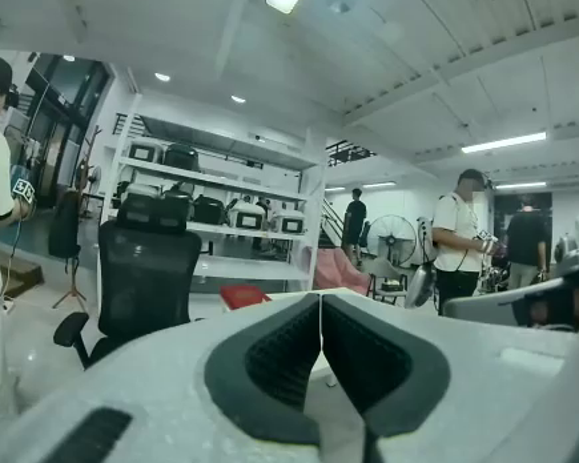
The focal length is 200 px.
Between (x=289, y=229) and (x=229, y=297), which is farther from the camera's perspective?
(x=289, y=229)

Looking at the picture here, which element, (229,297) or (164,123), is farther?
(164,123)

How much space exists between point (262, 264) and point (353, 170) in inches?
174.84

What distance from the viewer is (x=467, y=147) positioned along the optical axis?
203.1 cm

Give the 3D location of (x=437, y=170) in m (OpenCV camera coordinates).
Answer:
(3.573, -1.384, 3.924)

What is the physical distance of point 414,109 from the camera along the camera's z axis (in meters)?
2.13

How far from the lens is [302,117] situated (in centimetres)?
256.0

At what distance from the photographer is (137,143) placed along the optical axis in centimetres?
149.0

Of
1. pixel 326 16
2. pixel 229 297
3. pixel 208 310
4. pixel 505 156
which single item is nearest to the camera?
pixel 229 297

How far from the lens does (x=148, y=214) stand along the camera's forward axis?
953 mm

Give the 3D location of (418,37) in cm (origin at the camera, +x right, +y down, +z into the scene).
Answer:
(109.5, -168.0, 103.1)

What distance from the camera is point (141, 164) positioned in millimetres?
1426

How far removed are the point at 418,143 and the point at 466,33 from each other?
98.80 inches

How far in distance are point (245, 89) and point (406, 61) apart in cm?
194.7

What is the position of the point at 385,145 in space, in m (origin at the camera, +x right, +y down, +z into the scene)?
(1.792, -1.596, 3.267)

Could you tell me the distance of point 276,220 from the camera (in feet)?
6.84

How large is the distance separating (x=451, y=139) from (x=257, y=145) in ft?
10.88

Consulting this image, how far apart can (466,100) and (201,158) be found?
694.1cm

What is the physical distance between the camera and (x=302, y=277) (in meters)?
2.17

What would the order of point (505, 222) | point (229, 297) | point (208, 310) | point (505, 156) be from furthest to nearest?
point (505, 222) → point (505, 156) → point (208, 310) → point (229, 297)

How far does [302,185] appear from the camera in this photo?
264.4 cm

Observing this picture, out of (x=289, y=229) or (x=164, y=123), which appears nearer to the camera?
(x=164, y=123)

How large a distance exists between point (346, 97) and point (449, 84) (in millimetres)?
1346
